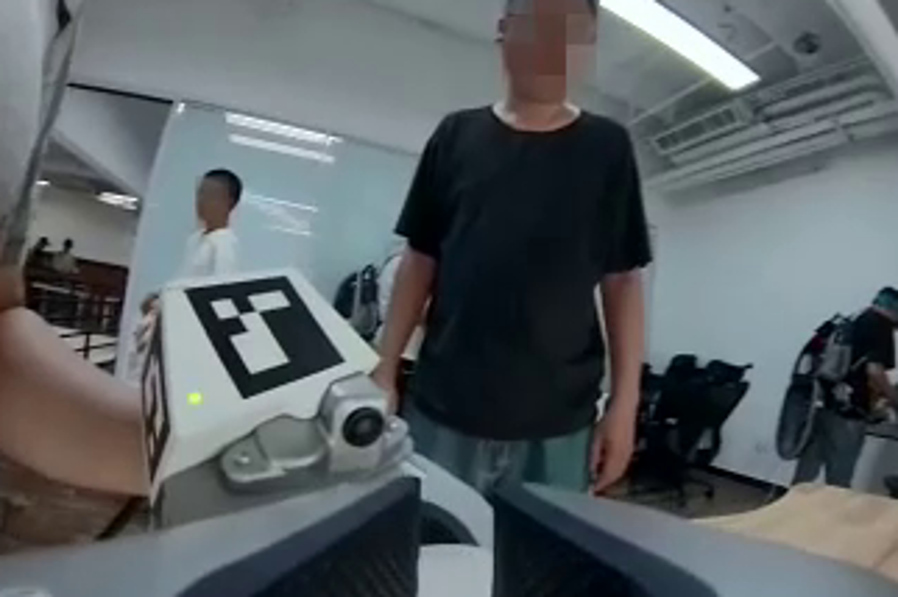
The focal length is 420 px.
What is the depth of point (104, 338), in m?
3.728
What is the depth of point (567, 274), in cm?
74.2
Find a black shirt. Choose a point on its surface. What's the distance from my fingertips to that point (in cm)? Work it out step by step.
Where the fingertips would meet: at (432, 474), depth ~ 10.7 cm
Black shirt: at (517, 271), depth ~ 74.1 cm
Forward = object depth - fingertip depth = 74.1 - 10.7 = 63.4 cm
Right of the fingertips ~ 11.2 cm
Down from the fingertips ~ -6.1 cm
Total distance = sqrt(forward**2 + right**2 + down**2) = sqrt(63.4**2 + 11.2**2 + (-6.1)**2) = 64.7 cm
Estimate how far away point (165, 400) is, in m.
0.120
